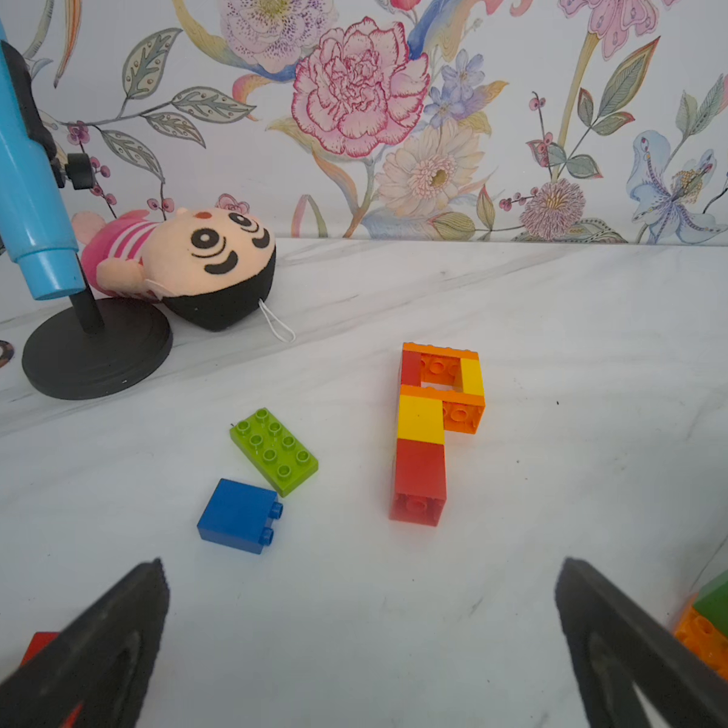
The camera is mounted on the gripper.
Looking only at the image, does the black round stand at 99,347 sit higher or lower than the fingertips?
The black round stand at 99,347 is higher in the image.
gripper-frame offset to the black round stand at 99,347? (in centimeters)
Shift 21.7 cm left, 5.8 cm down and 24.0 cm forward.
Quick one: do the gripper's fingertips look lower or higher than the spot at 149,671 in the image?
The gripper's fingertips are higher in the image.
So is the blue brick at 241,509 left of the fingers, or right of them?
The answer is left.
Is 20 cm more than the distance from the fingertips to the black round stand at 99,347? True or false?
False.
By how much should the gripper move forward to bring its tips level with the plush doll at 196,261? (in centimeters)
Around 26.2 cm to go.
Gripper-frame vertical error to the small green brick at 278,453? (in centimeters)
It's 9.6 cm down in the gripper's frame.
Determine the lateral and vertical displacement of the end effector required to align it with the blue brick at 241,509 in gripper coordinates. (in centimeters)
Aligning the claw with the blue brick at 241,509 in the gripper's own frame takes 7.4 cm left and 10.2 cm down.
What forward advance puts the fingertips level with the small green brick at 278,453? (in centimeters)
About 16.0 cm along the axis.
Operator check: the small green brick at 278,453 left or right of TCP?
Left, as far as I can tell.
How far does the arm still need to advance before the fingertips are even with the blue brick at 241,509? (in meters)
Around 0.119 m to go.
